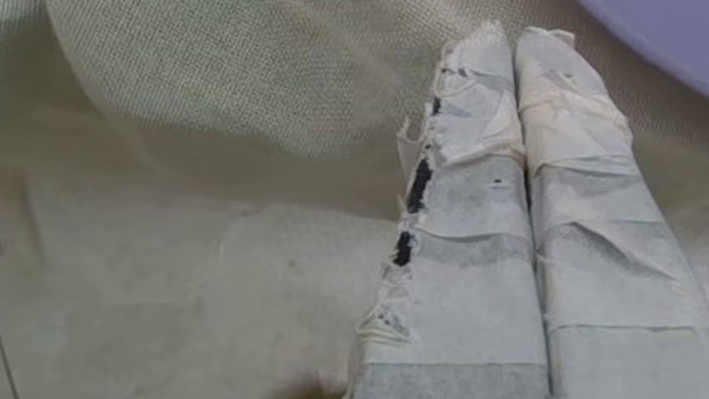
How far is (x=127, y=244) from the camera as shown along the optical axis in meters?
0.637

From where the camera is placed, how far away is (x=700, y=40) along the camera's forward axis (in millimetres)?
140

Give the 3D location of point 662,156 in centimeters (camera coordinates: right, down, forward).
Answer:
(5.8, -0.8, 15.9)

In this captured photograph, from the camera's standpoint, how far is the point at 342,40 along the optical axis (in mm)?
160

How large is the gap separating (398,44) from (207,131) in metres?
0.046

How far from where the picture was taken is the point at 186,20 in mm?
167

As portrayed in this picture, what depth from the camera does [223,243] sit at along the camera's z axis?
0.646m

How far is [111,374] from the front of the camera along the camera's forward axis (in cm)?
64.7

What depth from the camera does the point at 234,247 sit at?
0.647 metres

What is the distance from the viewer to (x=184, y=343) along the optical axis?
65.0 centimetres

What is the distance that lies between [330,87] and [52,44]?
0.192ft

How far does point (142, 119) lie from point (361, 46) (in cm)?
4.9

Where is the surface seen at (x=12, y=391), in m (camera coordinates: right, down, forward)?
(-0.234, 0.131, 0.640)

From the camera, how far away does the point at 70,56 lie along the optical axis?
0.172 m

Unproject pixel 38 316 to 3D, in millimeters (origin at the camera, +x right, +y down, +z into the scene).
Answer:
(-217, 80, 636)
